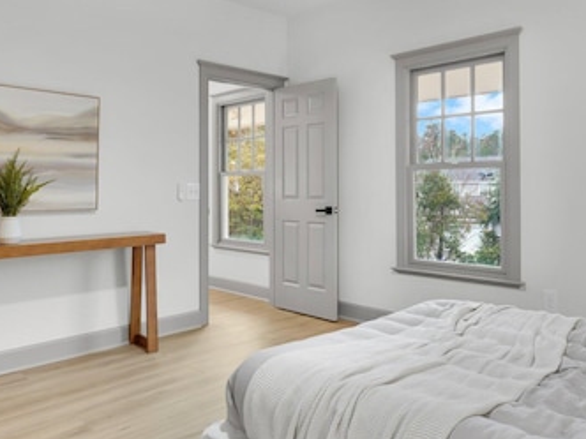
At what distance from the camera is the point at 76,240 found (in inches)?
143

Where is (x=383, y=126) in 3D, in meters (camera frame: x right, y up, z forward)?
(0.80, 0.83, 4.57)

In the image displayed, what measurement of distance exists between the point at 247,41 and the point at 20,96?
2.17 meters

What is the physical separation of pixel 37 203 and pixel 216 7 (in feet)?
7.65

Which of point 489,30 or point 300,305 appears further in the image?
point 300,305

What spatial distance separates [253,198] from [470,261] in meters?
3.03

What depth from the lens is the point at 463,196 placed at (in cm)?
420

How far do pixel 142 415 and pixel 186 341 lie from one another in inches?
55.0

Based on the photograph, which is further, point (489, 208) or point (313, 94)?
point (313, 94)

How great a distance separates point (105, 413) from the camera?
2.98 m

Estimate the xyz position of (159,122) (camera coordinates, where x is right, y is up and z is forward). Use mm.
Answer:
(-1111, 821, 4439)

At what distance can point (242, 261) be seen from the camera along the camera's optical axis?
20.7 feet

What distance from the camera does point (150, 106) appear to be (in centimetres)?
438

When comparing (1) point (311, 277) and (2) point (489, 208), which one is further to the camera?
(1) point (311, 277)

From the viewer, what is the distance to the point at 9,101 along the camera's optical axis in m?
3.63

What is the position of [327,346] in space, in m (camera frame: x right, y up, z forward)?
(0.13, -0.45, 1.92)

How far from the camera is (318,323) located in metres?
4.86

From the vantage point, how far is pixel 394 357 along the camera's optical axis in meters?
1.77

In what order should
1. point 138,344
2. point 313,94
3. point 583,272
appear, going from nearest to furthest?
1. point 583,272
2. point 138,344
3. point 313,94

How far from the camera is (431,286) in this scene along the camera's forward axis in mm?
4286

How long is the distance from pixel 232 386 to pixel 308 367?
0.93 ft

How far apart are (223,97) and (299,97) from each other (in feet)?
5.39

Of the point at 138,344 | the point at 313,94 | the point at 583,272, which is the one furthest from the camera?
the point at 313,94
